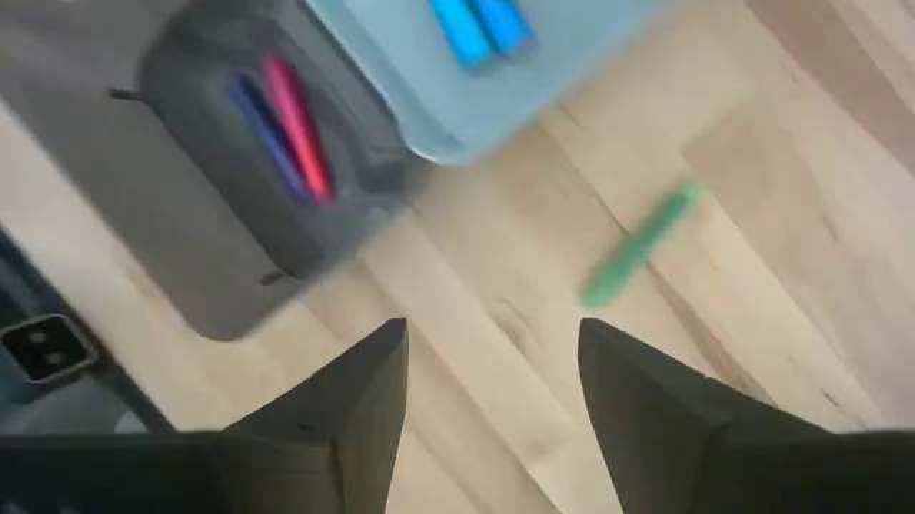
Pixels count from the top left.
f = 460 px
| gap fingertips the dark tray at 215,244 | 8.6 inches. |
| the green marker at 639,244 forward distance from tips along the tool axis | 5.8 inches. |
| claw alignment to the purple marker at 269,136 | Left by 4.7 inches; up by 1.1 inches. |
